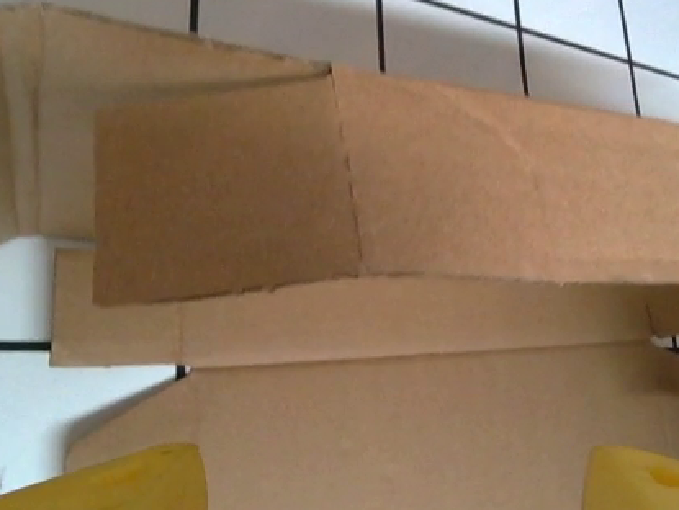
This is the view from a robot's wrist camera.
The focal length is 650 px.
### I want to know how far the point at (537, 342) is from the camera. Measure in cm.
34.3cm

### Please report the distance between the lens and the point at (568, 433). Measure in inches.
13.3in

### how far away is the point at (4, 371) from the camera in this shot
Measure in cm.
24.0cm

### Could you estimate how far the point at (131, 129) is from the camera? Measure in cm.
14.1cm

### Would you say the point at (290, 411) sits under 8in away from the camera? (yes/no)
no

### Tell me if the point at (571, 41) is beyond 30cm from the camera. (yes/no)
yes

